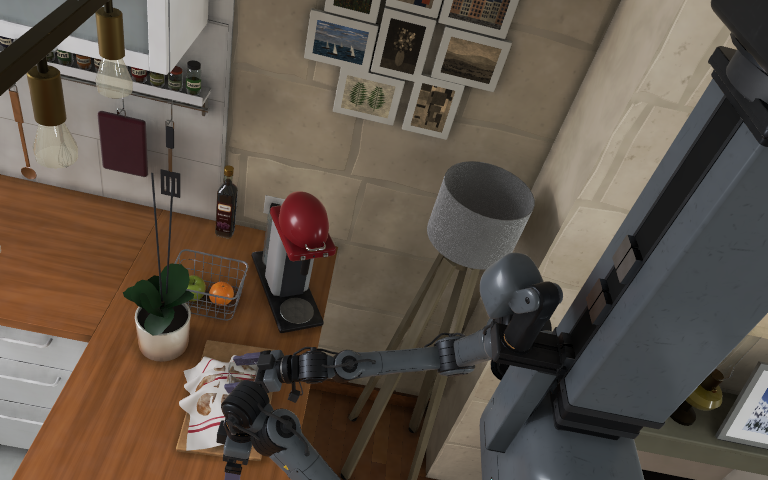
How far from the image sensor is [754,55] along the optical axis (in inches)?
23.32

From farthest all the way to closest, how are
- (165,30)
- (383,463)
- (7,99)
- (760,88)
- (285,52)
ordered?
1. (383,463)
2. (7,99)
3. (285,52)
4. (165,30)
5. (760,88)

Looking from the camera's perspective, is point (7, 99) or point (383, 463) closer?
point (7, 99)

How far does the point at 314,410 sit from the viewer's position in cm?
282.9

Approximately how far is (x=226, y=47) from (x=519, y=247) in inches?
44.21

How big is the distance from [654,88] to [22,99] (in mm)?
1881

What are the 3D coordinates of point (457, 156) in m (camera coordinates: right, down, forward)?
(0.240, -0.273, 2.028)

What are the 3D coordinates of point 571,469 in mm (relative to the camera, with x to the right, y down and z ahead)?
(284, 347, 938)

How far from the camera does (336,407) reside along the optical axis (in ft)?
9.399

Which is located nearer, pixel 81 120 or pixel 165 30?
pixel 165 30

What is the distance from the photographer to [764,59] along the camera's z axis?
573 millimetres

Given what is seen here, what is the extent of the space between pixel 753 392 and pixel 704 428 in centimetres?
20.2

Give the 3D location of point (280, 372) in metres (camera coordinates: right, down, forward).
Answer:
(-0.249, 0.319, 1.495)

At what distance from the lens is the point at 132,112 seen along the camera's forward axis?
6.552 feet

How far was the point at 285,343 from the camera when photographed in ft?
6.354

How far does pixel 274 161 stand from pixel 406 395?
1.357m

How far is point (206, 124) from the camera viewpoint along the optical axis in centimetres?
200.5

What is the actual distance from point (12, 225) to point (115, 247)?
0.338m

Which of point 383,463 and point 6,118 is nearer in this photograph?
point 6,118

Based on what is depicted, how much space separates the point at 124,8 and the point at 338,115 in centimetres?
71.4

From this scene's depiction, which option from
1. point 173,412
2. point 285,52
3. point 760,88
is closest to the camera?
point 760,88

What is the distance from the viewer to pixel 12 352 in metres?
1.931

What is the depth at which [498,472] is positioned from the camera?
1.100 meters
